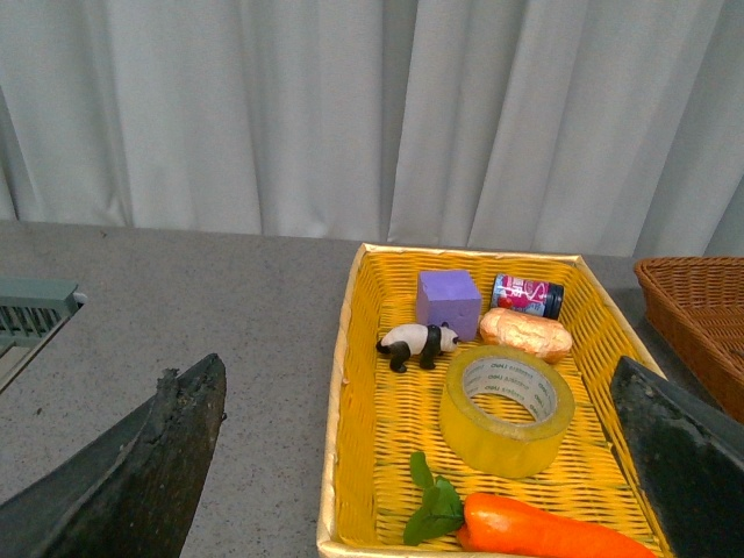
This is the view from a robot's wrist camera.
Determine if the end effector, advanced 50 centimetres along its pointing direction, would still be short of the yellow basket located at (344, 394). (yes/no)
no
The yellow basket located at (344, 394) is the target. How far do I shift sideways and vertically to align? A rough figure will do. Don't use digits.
three centimetres to the left / twenty centimetres down
